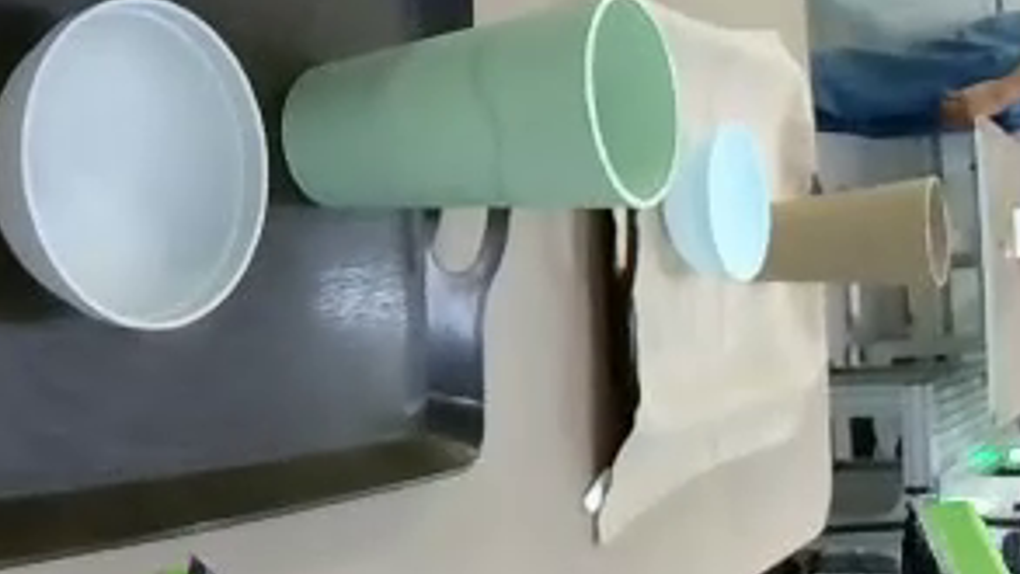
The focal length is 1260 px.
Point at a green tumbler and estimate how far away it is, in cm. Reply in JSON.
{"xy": [544, 109], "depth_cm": 49.6}
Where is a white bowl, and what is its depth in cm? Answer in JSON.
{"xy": [127, 161], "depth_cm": 47.7}
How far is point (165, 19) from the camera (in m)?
0.48
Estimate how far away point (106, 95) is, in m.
0.47
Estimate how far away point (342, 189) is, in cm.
58.4
